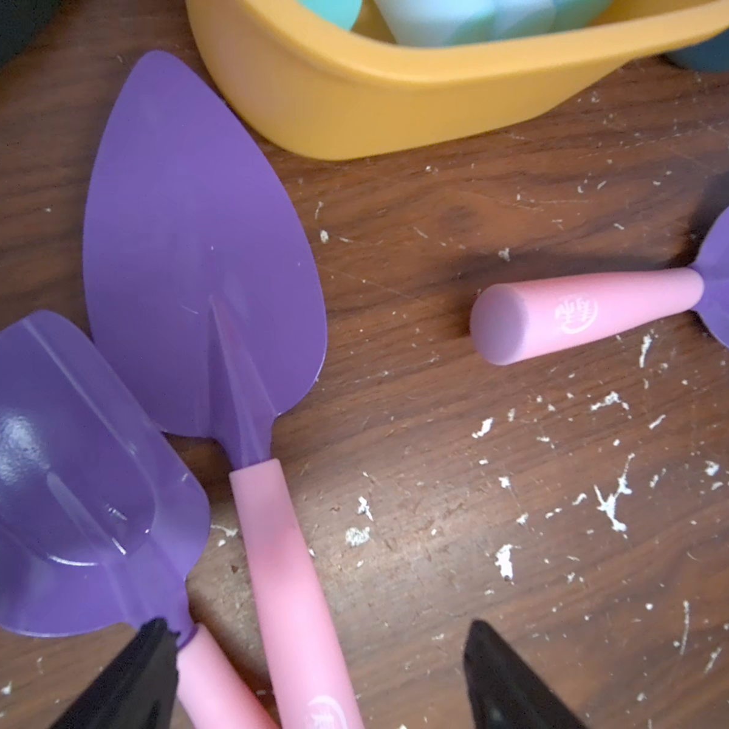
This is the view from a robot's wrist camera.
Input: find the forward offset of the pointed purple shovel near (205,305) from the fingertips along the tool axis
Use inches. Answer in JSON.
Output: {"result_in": 2.5}
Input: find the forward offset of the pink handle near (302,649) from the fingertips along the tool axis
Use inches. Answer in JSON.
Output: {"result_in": 0.6}
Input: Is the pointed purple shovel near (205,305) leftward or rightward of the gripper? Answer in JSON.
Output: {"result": "left"}
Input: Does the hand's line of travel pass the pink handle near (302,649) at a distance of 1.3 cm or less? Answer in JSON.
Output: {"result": false}
